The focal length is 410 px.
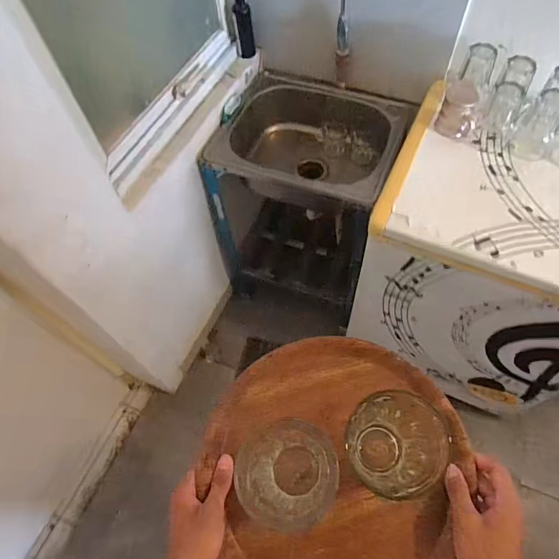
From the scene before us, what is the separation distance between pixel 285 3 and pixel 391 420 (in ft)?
3.711

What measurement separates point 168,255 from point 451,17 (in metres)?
0.966

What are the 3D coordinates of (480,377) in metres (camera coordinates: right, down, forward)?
(0.615, 0.301, 1.201)

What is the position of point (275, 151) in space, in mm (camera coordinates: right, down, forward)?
(-11, -399, 1300)

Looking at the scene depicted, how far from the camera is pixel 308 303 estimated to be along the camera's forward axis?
1681 mm

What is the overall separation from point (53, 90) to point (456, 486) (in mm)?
829

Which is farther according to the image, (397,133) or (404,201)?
(397,133)

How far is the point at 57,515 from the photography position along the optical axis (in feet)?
4.421

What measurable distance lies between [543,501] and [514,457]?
0.150m

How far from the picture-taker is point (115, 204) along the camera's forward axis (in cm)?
95.5

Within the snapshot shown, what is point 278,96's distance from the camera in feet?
3.984

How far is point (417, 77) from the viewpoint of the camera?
44.58 inches

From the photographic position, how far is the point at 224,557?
0.409 meters

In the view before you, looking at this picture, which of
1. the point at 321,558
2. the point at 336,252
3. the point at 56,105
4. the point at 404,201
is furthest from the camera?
the point at 336,252

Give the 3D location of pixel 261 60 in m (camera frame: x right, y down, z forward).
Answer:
(-0.050, -0.638, 1.226)

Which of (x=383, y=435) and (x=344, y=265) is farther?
(x=344, y=265)

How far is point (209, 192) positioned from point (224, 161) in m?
0.146

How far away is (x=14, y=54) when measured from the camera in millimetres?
637

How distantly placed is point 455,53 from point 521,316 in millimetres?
692

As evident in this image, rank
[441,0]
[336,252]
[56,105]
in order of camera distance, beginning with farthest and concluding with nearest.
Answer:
[336,252] > [441,0] > [56,105]

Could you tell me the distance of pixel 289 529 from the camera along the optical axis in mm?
423

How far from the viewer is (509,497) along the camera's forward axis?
37.2 centimetres

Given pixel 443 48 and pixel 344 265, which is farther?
pixel 344 265
